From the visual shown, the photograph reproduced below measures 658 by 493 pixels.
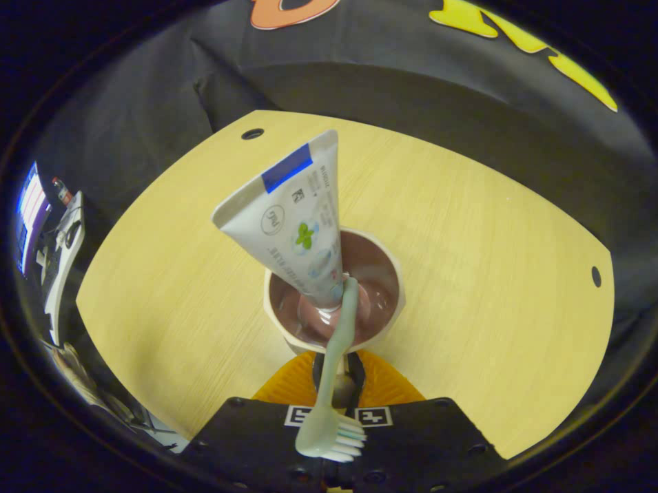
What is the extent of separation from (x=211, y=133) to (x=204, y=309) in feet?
1.954

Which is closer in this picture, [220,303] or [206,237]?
[220,303]

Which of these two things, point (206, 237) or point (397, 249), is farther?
point (206, 237)

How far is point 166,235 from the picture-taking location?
296mm

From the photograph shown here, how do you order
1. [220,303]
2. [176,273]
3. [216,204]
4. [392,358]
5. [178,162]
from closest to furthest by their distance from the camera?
[392,358] < [220,303] < [176,273] < [216,204] < [178,162]

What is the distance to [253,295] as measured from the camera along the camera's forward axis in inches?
9.40

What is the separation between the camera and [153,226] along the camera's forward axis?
308mm

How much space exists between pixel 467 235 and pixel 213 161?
0.480 meters

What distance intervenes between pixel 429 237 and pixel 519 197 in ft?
0.802

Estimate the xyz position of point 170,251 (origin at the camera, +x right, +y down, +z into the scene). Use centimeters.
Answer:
(-24.6, 0.6, 27.9)

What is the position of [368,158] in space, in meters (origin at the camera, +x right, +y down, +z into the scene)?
(0.066, -0.172, 0.348)

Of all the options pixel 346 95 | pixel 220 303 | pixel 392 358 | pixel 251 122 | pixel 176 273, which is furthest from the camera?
pixel 251 122

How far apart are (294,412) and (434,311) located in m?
0.200

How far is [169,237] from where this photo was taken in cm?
29.3

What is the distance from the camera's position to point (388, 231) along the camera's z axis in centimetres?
27.0

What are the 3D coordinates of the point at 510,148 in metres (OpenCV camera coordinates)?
(0.332, -0.215, 0.266)

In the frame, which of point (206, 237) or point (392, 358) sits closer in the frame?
point (392, 358)

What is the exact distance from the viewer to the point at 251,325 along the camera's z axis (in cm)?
22.1

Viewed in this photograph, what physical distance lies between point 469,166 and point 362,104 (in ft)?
0.856

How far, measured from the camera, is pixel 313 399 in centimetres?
7.5

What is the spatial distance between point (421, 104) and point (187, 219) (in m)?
0.470

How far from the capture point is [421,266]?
24.2 centimetres

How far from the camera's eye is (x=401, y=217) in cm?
28.0
